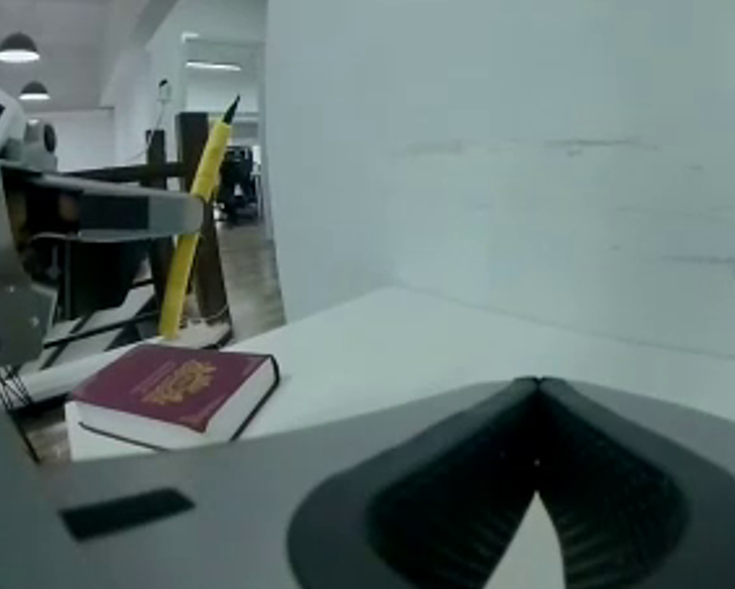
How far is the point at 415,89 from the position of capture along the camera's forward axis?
0.679 meters

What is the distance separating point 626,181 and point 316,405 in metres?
0.490

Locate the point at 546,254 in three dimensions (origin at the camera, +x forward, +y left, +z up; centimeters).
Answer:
(55.9, -26.5, 5.4)

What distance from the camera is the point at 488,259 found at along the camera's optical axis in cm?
65.2

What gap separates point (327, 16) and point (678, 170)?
882mm

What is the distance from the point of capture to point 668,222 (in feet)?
1.285

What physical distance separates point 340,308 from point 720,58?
29.50 inches

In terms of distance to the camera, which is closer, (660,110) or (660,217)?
(660,110)

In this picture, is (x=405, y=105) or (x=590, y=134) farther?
(x=405, y=105)

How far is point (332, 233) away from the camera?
3.388 ft

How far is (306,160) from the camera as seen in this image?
1056 mm

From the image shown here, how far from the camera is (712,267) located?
1.190 ft

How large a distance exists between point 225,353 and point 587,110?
23.44 inches

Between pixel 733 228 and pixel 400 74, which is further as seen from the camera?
pixel 400 74

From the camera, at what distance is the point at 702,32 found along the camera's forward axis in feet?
0.898

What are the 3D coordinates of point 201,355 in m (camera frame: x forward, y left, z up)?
(0.577, 0.224, -0.086)

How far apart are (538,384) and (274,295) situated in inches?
135.09

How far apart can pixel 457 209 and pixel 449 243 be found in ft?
0.225

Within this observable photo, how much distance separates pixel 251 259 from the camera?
4.671m

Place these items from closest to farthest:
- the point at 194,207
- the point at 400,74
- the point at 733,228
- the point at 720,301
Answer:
1. the point at 194,207
2. the point at 733,228
3. the point at 720,301
4. the point at 400,74

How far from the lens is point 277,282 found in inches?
149.37

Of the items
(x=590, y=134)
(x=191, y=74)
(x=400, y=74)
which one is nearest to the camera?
(x=590, y=134)

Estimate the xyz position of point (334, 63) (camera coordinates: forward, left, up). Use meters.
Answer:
(0.864, 0.110, 0.525)
